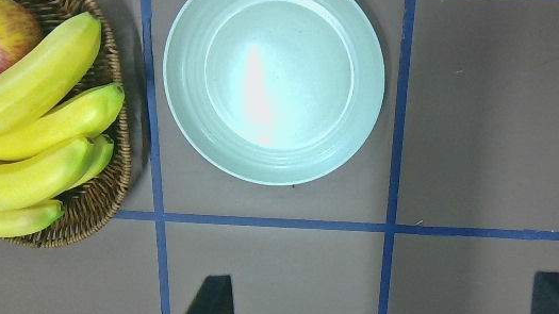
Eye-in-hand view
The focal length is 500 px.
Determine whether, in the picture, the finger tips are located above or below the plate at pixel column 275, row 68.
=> Below
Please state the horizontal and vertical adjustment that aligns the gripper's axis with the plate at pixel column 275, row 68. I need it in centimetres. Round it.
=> Left: 8 centimetres / up: 6 centimetres
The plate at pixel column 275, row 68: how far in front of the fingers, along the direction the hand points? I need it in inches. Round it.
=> 12 inches
